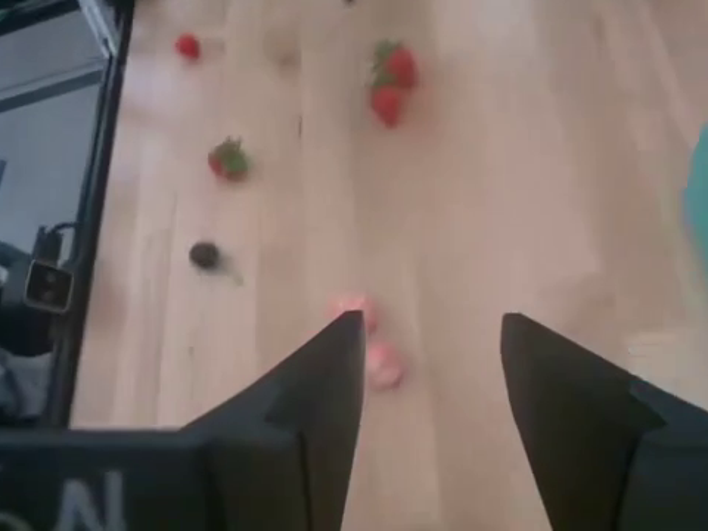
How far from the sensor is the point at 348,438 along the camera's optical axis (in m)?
0.086

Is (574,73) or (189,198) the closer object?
(574,73)

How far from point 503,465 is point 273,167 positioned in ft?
1.081

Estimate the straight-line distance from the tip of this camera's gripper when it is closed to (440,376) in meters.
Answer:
0.254

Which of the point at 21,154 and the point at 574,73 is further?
the point at 21,154

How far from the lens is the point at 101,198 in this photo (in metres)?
0.537

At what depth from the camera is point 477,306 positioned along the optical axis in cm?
35.8

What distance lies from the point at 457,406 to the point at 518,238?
0.136m

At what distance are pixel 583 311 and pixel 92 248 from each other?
0.468 m

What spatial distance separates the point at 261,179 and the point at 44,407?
11.28 inches

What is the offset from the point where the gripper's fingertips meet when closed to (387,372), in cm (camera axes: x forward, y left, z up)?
(25.1, -0.6, -6.2)

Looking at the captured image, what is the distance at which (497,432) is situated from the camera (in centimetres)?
32.3

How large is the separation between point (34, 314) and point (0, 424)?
0.102m

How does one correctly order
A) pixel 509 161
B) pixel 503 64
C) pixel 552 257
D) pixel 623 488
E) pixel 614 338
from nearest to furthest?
pixel 623 488
pixel 614 338
pixel 552 257
pixel 509 161
pixel 503 64

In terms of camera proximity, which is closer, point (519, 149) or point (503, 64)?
point (519, 149)

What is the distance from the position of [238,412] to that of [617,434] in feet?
0.164

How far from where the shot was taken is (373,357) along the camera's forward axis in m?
0.365

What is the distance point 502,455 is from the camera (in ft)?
1.041

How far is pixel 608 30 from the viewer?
40.2 centimetres

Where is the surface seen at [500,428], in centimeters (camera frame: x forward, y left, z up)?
(32.3, -10.1, -11.2)

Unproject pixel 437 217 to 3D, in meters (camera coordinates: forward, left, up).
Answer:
(0.395, -0.070, 0.040)

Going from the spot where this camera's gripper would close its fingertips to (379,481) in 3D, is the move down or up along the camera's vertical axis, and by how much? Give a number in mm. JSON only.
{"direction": "down", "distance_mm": 135}

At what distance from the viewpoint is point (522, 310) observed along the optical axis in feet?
1.135

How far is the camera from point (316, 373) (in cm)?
7.4

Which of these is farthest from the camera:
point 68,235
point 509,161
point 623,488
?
point 68,235

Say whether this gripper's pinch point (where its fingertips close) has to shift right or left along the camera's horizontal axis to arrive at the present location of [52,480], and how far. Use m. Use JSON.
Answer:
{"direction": "left", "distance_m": 0.042}

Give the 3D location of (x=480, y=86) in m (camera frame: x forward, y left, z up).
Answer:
(0.426, -0.115, 0.163)
